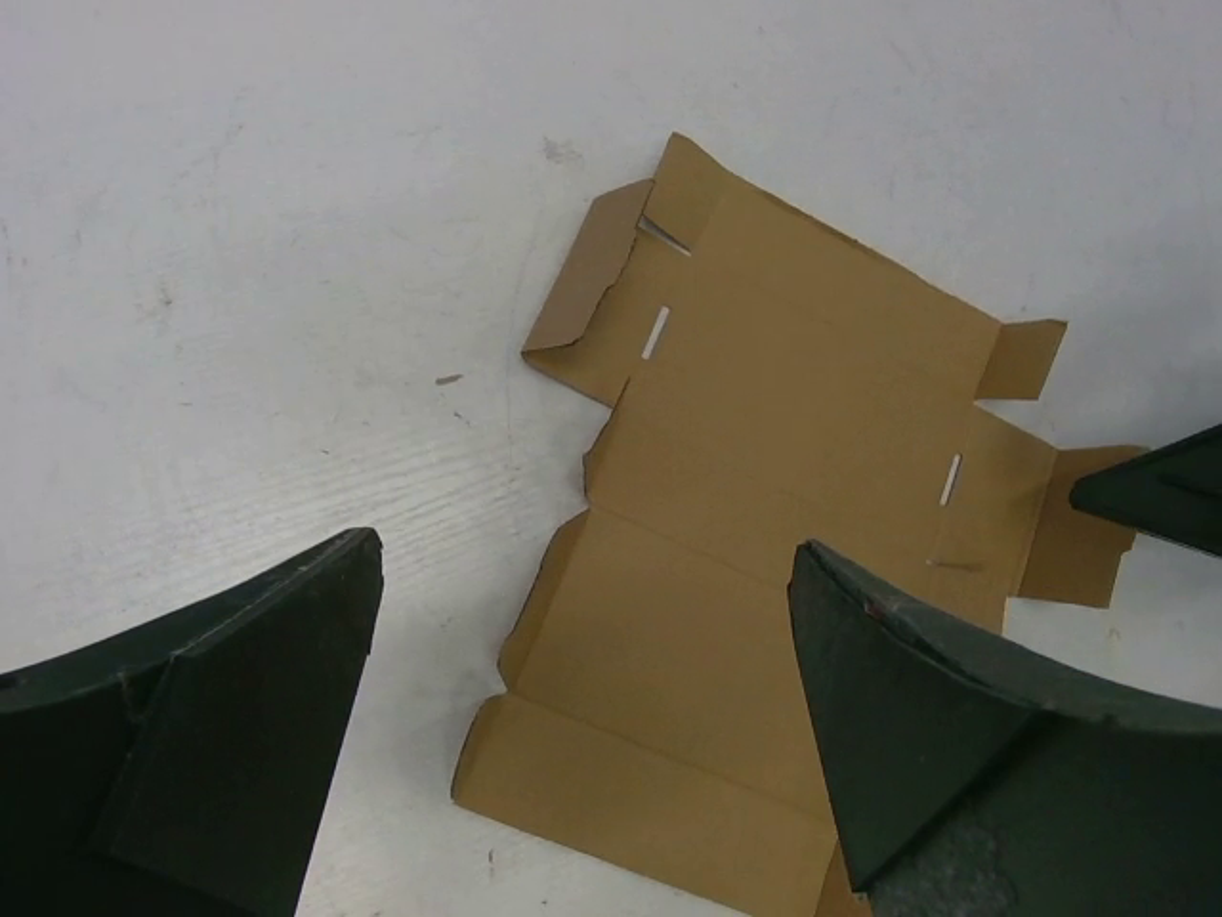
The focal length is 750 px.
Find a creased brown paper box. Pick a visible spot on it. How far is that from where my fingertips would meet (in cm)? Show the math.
Where the fingertips would meet: at (581, 553), depth ≈ 14.9 cm
Creased brown paper box: at (791, 383), depth ≈ 38.2 cm
Forward = object depth − fingertip depth = 38.2 − 14.9 = 23.3 cm
Right of the fingertips ≈ 9.9 cm
Down from the fingertips ≈ -6.0 cm
Total distance = √(forward² + right² + down²) = √(23.3² + 9.9² + (-6.0)²) = 26.0 cm
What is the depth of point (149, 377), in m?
0.32
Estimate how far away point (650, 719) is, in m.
0.34
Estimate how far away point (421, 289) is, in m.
0.35
